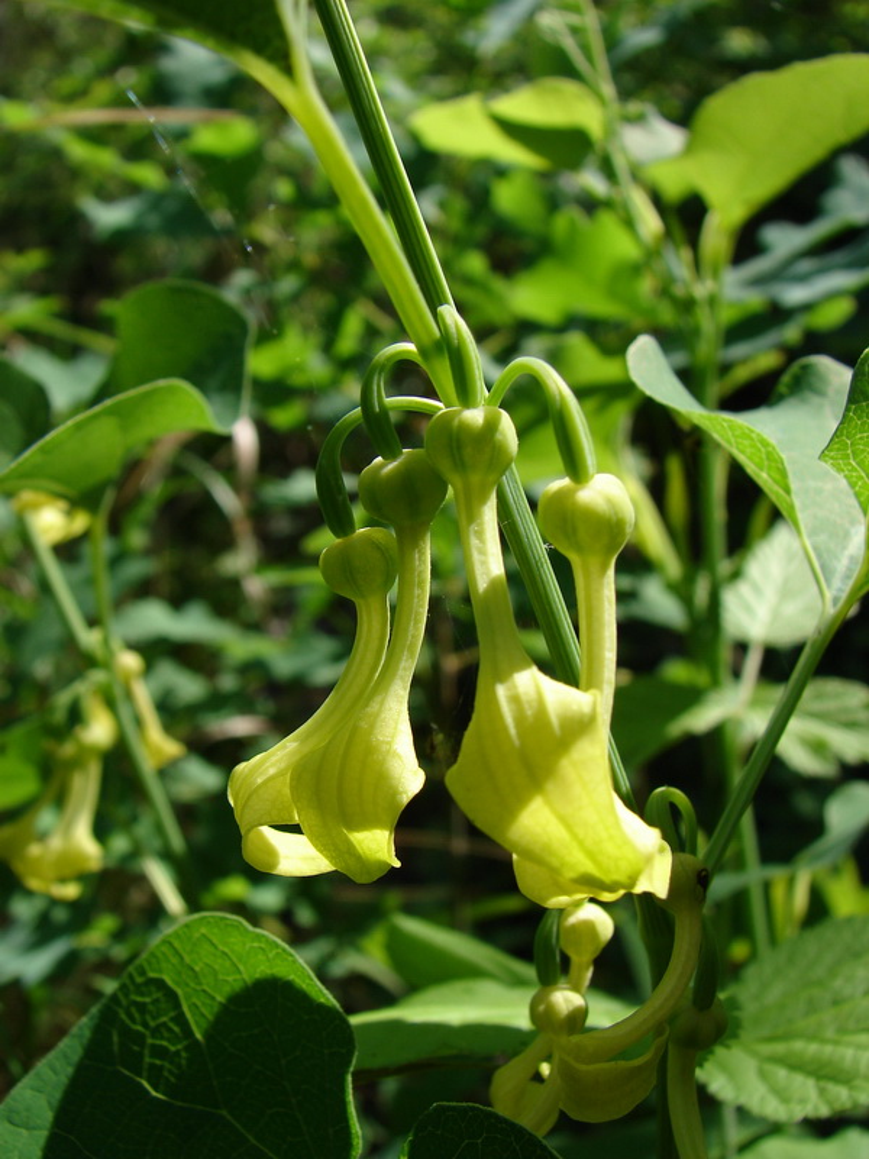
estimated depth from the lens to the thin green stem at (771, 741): 10.1 centimeters
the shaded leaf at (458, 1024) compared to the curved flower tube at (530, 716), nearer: The curved flower tube
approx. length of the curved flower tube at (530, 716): 2.6 centimeters
